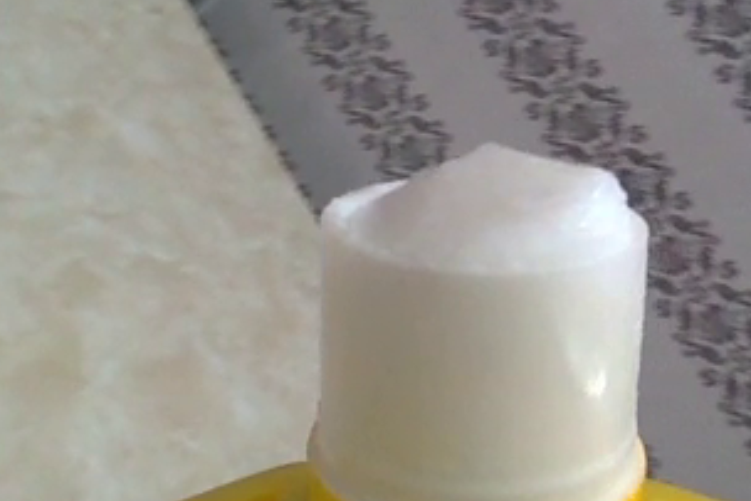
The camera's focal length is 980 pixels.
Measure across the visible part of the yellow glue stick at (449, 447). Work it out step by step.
Real size ≈ 2.4 cm
Endpoints: (310, 446), (641, 450)
Apparent size = sqrt((641 - 310)^2 + (450 - 446)^2) = 331 px
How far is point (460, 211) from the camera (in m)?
0.064
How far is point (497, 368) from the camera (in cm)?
6.1
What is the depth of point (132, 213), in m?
0.593
